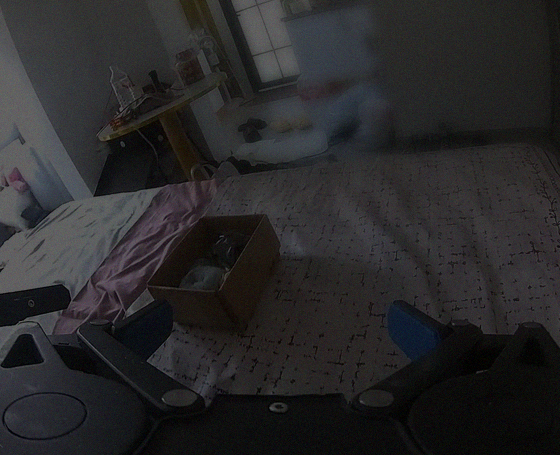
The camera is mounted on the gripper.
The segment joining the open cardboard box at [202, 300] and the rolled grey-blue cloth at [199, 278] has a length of 3 inches.
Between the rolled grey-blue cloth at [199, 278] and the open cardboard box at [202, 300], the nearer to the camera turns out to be the open cardboard box.
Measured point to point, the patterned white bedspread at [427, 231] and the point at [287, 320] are 11 inches apart.
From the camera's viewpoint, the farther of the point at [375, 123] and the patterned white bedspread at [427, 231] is the point at [375, 123].
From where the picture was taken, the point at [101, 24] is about 61 inches away.
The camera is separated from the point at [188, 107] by 72 inches.
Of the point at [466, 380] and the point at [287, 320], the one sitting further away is the point at [287, 320].
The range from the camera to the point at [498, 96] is 52 inches.
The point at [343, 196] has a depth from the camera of 28 inches.
